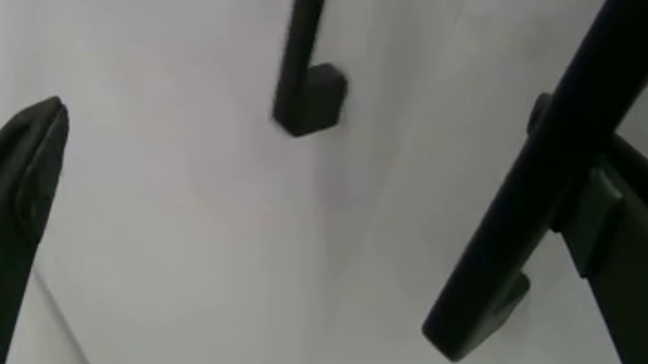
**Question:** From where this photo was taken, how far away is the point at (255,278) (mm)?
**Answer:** 250

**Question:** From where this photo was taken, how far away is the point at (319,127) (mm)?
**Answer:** 180

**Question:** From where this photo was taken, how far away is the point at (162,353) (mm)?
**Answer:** 375

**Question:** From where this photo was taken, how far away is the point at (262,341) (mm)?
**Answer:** 262

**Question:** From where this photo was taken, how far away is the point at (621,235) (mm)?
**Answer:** 97

